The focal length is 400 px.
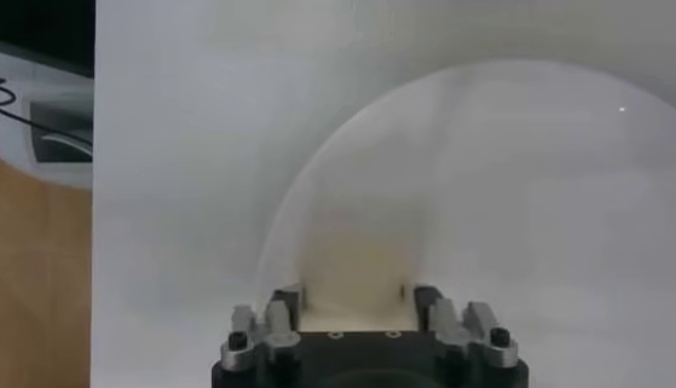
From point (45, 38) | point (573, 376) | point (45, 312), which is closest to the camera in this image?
point (573, 376)

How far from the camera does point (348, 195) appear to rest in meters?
0.248

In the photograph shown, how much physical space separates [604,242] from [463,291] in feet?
0.302

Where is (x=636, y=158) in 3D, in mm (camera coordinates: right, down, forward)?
(182, -21, 241)

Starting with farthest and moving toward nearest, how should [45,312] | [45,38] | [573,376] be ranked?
[45,312]
[45,38]
[573,376]

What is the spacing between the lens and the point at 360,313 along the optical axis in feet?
0.851

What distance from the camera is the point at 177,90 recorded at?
0.269 metres

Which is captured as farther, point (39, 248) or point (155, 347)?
point (39, 248)

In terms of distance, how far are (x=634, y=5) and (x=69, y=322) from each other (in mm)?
1235

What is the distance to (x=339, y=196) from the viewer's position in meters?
0.248

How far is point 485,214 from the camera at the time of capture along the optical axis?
25.0cm

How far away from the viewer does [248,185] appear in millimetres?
263

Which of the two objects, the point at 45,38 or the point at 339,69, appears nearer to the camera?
the point at 339,69

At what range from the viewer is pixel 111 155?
270 millimetres

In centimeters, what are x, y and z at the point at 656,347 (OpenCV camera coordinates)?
(19.6, 9.4, 24.1)

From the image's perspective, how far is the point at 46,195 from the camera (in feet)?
3.307

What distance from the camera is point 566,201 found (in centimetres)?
24.8

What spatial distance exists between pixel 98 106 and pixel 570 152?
1.021 ft

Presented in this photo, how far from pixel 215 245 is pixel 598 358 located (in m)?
0.253

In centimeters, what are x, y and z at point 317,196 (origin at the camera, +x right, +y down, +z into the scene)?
(-1.3, 0.2, 24.7)

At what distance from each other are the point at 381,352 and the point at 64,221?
111.2 cm

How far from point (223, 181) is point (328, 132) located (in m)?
0.077

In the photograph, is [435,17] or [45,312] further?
[45,312]
